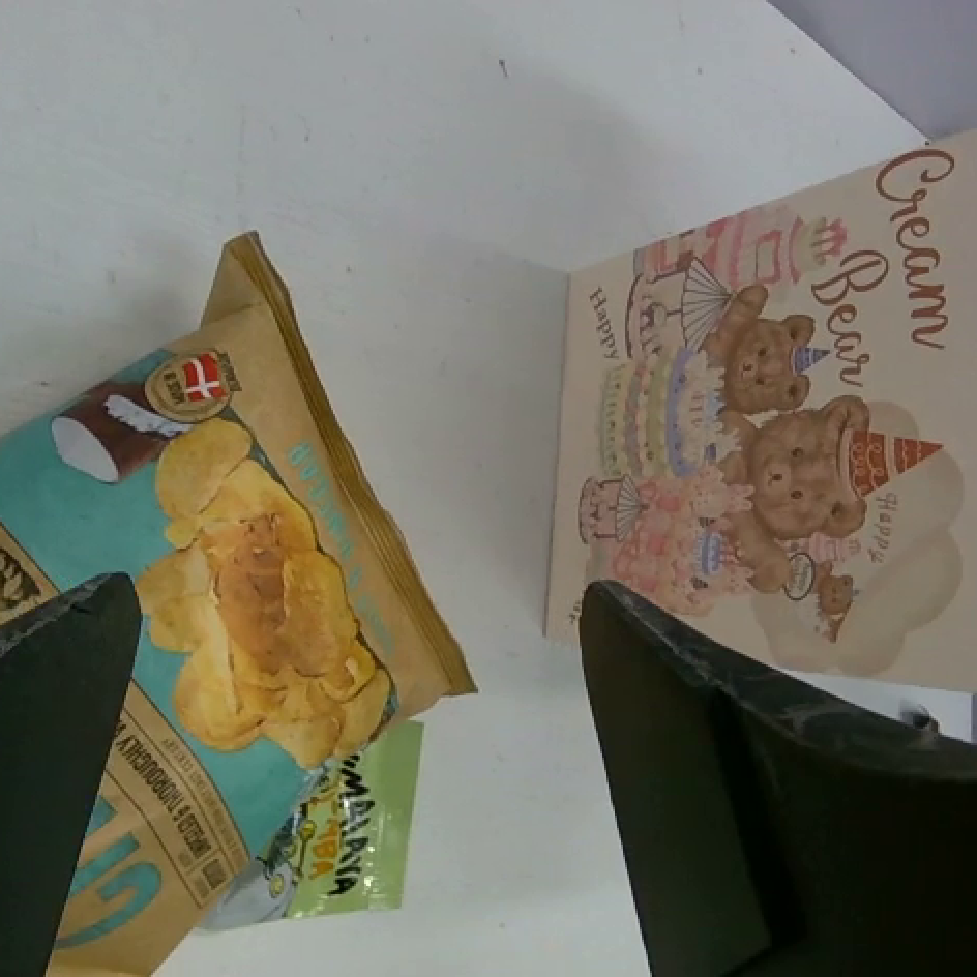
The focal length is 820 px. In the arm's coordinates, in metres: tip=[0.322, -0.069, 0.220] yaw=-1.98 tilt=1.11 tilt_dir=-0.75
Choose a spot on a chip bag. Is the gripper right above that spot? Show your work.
Chip bag: pixel (214, 663)
Going straight down, the gripper lands at: (153, 599)
Offset right in the picture ≈ 0.020 m
Offset up in the picture ≈ -0.020 m
Picture right, in the arm's axes = (cos(yaw), sin(yaw)) = (cos(-1.98), sin(-1.98)) = (-0.398, -0.917)
Picture up, in the arm's axes = (-sin(yaw), cos(yaw)) = (0.917, -0.398)
Move = offset right × picture right + offset up × picture up = 0.020 × (-0.398, -0.917) + (-0.020) × (0.917, -0.398) = (-0.026, -0.010) m
Target = tip + move = (0.322, -0.069) + (-0.026, -0.010) = (0.296, -0.079) m
Length of the move = √((-0.026)² + (-0.010)²) = 0.028 m
Lined up (within 0.02 m)? 0.028 ≥ 0.02, so no
